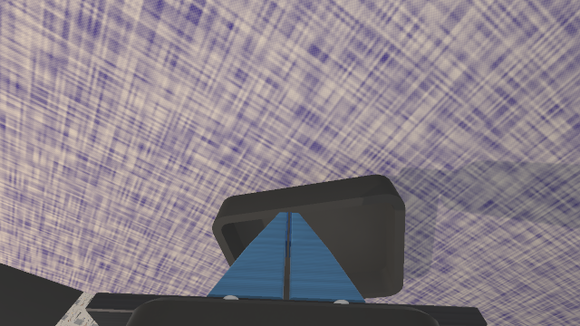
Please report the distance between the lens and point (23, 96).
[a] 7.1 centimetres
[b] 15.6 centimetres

[b]

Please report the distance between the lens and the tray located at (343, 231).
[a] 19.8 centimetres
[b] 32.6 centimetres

[a]

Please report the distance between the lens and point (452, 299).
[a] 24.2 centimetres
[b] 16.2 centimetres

[a]

